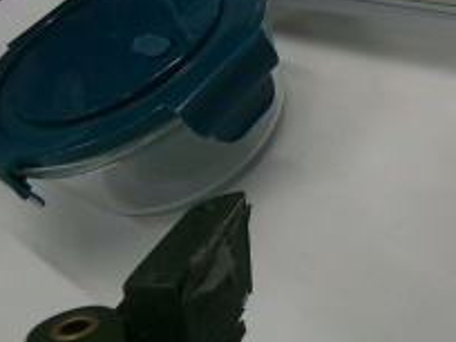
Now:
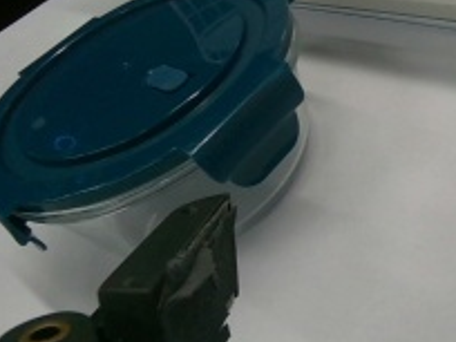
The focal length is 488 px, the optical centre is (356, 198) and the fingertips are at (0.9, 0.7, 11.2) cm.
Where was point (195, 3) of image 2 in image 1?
out of view
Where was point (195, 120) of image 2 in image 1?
[178, 82]
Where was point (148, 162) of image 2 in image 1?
[136, 120]
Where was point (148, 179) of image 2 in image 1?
[137, 136]
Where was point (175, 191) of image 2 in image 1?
[162, 146]
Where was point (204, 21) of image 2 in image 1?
out of view
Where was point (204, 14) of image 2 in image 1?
out of view
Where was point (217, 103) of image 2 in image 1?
[199, 67]
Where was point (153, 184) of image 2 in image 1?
[141, 140]
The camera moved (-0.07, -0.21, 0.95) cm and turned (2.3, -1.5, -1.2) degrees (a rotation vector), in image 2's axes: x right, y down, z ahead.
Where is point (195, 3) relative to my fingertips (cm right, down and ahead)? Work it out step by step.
Same point in image 1: out of view, so can't triangulate
Depth by eye ≈ 23.4 cm
Right of the camera = (x - centre x) × depth / focal length = (195 - 356) × 23.4 / 488 = -7.7 cm
Down from the camera = (y - centre y) × depth / focal length = (3 - 198) × 23.4 / 488 = -9.4 cm
Offset = (right, down, depth) - fingertips = (-7.7, -9.4, 23.4) - (0.9, 0.7, 11.2) = (-8.6, -10.1, 12.2) cm
Is that point where the fingertips would close? no
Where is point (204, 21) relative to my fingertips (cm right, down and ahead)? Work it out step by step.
Same point in image 1: out of view, so can't triangulate
Depth by eye ≈ 21.8 cm
Right of the camera = (x - centre x) × depth / focal length = (204 - 356) × 21.8 / 488 = -6.8 cm
Down from the camera = (y - centre y) × depth / focal length = (21 - 198) × 21.8 / 488 = -7.9 cm
Offset = (right, down, depth) - fingertips = (-6.8, -7.9, 21.8) - (0.9, 0.7, 11.2) = (-7.7, -8.6, 10.6) cm
Is that point where the fingertips would close? no
